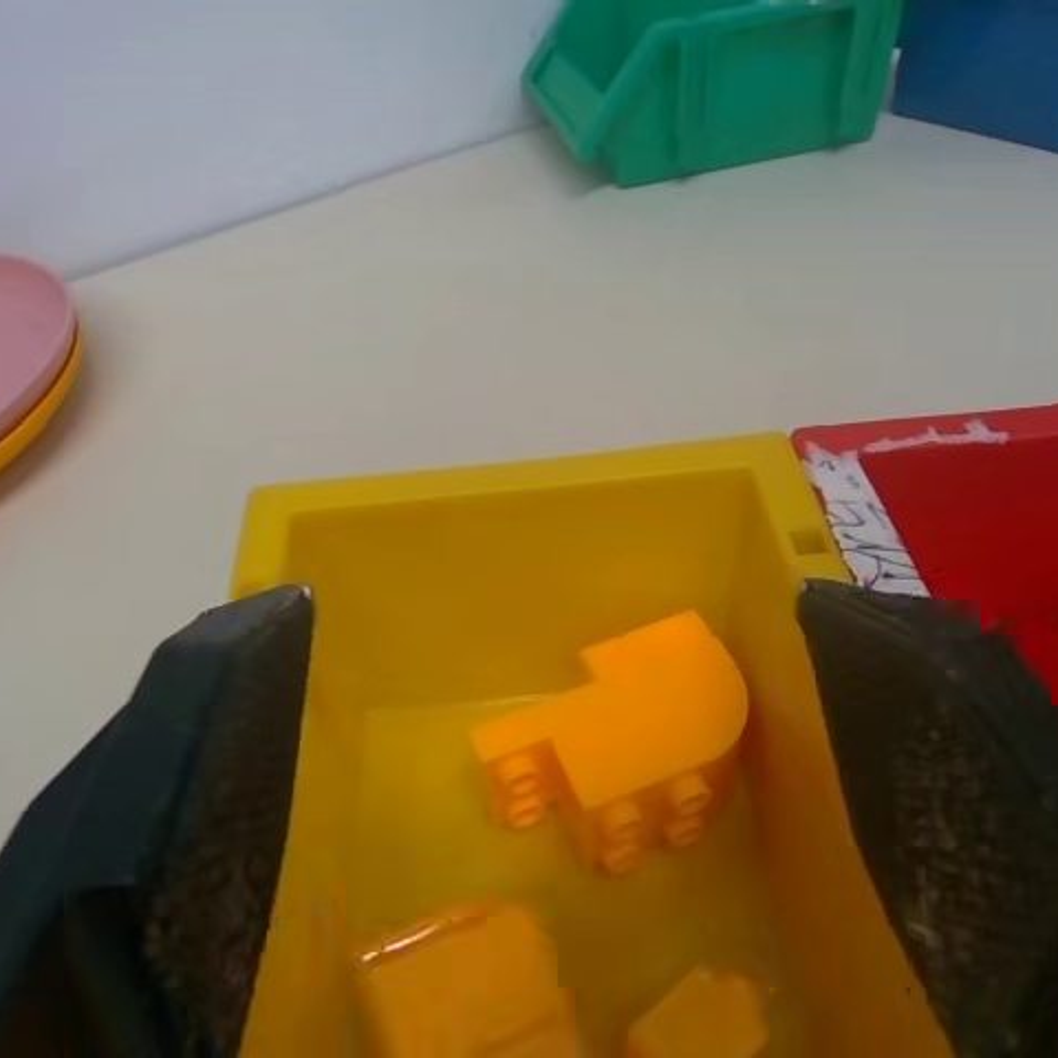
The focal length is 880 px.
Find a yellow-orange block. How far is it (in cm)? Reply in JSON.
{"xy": [710, 1015], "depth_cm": 16.7}
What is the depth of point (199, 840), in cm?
6.4
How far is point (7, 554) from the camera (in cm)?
32.6
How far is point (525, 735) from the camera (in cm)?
20.3
